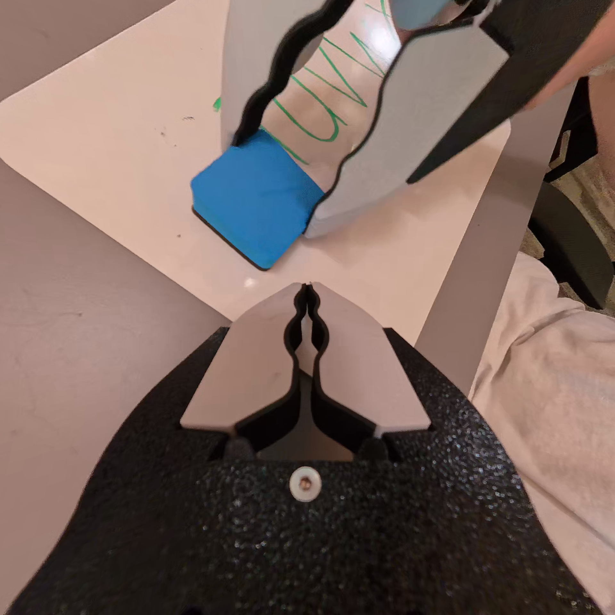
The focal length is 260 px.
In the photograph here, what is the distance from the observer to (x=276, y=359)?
8.1 cm

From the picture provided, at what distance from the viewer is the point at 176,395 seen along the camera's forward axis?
70mm

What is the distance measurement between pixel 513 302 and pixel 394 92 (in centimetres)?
31.0

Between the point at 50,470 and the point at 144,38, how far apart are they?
0.20 meters

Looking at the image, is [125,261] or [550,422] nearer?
[125,261]

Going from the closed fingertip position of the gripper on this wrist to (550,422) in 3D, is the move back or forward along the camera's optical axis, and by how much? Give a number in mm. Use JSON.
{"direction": "forward", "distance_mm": 84}

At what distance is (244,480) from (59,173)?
144 mm

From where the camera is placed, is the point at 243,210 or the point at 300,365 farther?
the point at 300,365

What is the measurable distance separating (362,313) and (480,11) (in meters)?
0.11

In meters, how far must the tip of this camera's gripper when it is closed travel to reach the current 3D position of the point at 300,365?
0.04

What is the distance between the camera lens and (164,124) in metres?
0.13

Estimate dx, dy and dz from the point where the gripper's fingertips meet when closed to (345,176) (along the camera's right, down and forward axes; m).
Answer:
(0.016, -0.043, -0.037)

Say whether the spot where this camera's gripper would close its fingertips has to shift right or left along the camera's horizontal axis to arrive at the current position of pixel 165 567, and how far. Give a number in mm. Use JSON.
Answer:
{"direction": "left", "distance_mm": 21}

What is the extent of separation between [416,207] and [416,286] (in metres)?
0.06

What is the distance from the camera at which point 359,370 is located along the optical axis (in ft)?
0.26

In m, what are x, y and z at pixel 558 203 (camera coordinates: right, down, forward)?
(0.366, -0.152, 0.376)

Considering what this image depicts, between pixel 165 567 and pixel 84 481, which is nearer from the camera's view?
pixel 165 567

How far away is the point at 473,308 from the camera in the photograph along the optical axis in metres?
0.20

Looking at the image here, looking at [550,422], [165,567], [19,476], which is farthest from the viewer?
[550,422]

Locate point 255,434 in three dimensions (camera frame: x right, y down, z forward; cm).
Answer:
(-1.3, 3.3, 6.7)

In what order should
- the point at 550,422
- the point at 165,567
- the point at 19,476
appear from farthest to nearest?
the point at 550,422, the point at 19,476, the point at 165,567

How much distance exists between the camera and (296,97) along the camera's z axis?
16.2cm

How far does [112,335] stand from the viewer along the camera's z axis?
0.363 ft

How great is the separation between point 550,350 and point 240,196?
32.3 cm

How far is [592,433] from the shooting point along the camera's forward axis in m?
0.21

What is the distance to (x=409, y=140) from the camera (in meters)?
0.09

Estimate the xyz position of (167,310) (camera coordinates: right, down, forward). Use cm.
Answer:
(-6.5, 0.2, 12.0)
